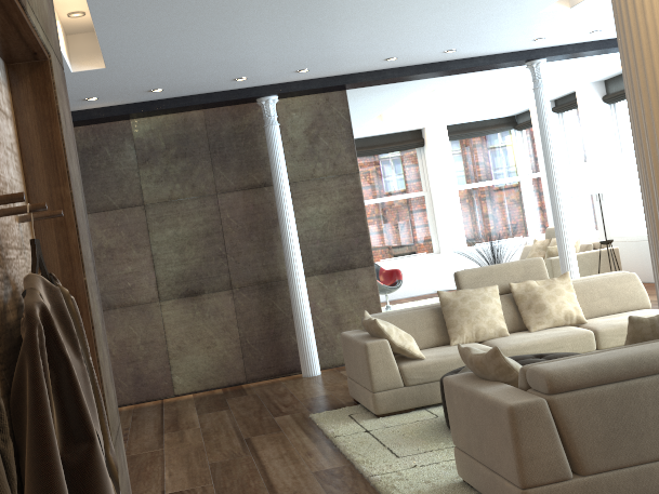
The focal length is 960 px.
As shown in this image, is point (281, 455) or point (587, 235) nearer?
point (281, 455)

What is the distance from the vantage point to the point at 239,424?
786 cm

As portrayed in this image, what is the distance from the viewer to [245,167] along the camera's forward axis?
10028 millimetres

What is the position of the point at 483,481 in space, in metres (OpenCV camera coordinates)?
(0.75, 1.14, 4.71)

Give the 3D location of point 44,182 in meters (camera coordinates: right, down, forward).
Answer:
(-0.69, -0.16, 2.30)

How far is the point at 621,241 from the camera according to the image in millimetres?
14088

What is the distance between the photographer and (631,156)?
14040 millimetres

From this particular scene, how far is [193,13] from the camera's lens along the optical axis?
6.22m

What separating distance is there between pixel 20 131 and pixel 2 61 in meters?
0.17

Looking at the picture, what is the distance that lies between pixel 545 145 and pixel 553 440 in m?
6.53

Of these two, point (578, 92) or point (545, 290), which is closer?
point (545, 290)

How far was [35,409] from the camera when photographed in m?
1.56

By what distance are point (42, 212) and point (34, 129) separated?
0.30m

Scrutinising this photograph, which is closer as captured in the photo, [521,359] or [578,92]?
[521,359]

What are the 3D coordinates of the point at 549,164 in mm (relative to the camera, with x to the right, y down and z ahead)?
(2356, -884, 10323)

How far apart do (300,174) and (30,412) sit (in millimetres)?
8629

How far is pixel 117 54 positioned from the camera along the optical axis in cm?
709

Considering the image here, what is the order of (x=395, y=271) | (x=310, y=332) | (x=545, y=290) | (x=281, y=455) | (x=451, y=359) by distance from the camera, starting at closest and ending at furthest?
(x=281, y=455) → (x=451, y=359) → (x=545, y=290) → (x=310, y=332) → (x=395, y=271)

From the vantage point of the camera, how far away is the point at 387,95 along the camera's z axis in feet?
39.5

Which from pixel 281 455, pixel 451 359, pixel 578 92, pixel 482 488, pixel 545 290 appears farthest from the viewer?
pixel 578 92

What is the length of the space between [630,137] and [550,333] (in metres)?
7.45

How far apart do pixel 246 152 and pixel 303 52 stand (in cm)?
205

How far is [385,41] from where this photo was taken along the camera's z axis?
8334mm
